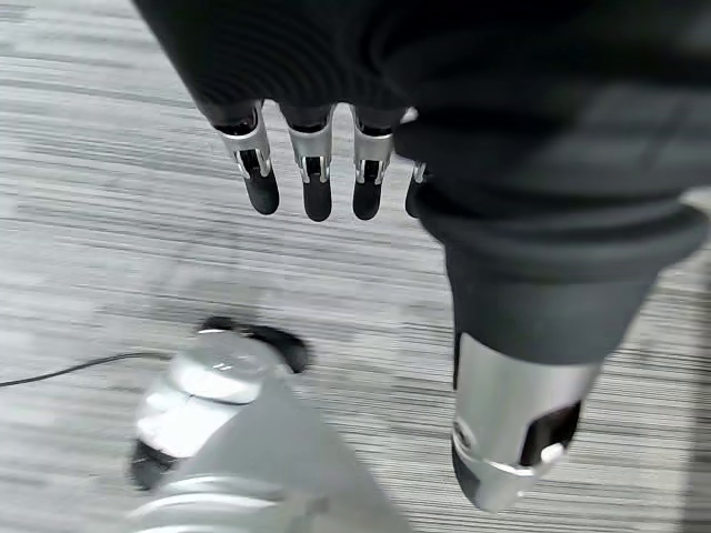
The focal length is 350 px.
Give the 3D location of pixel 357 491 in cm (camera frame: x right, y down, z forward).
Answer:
(-0.2, 13.5, 23.1)

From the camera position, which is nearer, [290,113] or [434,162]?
[434,162]

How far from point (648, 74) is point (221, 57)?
0.248 feet

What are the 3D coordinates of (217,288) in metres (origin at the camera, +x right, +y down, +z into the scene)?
(-0.234, 0.000, 0.565)

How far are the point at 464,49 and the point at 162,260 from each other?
604 mm

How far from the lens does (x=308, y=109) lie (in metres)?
0.105

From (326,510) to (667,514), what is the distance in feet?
2.966

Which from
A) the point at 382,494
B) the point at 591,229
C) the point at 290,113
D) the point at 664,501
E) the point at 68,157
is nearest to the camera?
the point at 591,229

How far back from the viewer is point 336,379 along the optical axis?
58.6 centimetres

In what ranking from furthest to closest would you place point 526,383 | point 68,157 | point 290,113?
point 68,157
point 290,113
point 526,383

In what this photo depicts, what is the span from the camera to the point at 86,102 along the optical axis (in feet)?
1.792

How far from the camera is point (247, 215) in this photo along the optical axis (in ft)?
1.889

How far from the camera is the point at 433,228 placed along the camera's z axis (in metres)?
0.077

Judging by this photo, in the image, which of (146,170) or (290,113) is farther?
(146,170)

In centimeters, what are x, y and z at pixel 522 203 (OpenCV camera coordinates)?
(2.9, -1.5, 6.3)

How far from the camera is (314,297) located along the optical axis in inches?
23.05

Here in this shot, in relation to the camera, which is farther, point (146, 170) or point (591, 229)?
point (146, 170)

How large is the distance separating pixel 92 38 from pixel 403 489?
2.986 ft

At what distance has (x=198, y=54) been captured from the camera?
7.3cm

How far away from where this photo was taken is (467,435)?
0.102 meters

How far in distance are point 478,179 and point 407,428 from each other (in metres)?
0.609

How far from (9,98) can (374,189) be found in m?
0.702

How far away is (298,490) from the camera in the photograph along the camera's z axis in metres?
0.226
